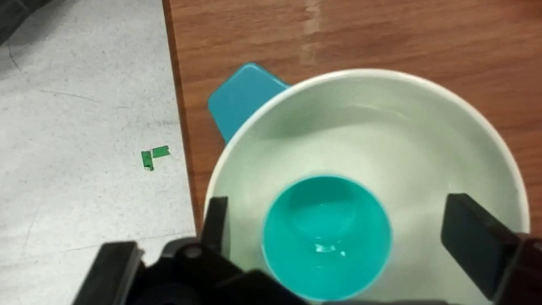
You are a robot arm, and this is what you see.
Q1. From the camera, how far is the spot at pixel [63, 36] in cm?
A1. Looks like 100.6cm.

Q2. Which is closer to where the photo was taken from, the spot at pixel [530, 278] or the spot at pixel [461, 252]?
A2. Should be the spot at pixel [530, 278].

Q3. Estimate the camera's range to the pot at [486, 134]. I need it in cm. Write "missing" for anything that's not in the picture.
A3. It's 15.5cm away.

